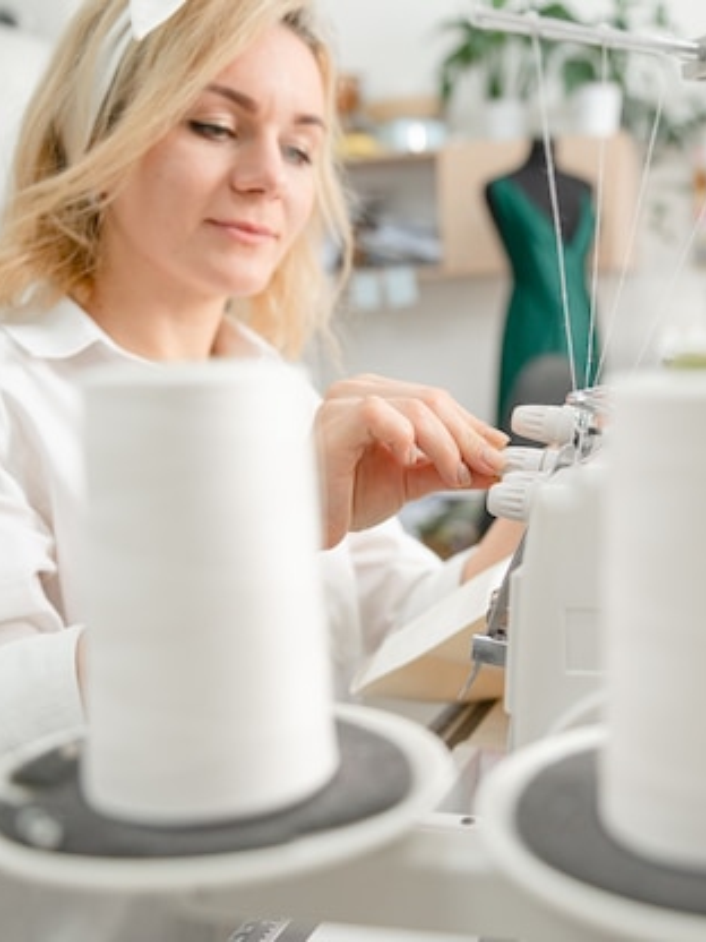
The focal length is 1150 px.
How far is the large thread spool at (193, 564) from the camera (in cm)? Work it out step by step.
Endpoints: (204, 362), (210, 823)
Physical span: about 15.0 cm
Span in the image = sqrt((210 - 204)^2 + (823 - 362)^2) = 461 px
Distance from the camera = focal length * physical span / span in the image = 1150 * 15.0 / 461 = 37.4 cm
